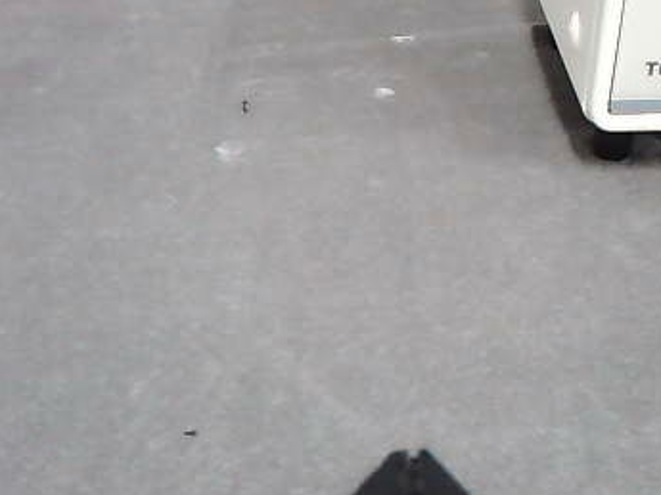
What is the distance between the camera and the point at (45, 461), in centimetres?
About 27.1 cm
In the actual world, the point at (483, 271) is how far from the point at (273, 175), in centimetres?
About 12.1 cm
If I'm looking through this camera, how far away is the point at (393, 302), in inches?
About 12.9 in
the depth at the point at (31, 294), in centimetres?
About 34.4 cm
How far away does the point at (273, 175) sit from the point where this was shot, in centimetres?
About 41.2 cm
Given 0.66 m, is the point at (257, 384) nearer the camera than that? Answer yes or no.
Yes
